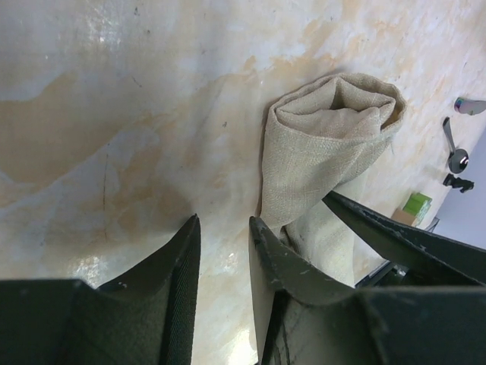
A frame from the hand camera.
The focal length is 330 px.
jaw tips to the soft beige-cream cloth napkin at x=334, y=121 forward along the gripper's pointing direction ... 3.8 centimetres
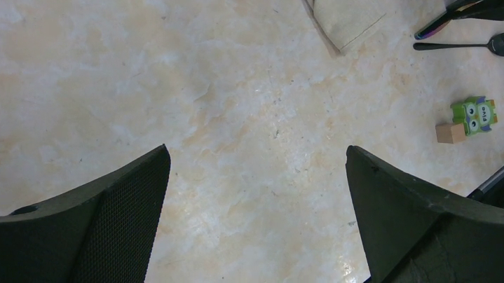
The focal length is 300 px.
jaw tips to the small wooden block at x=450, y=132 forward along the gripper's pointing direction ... 17.1 centimetres
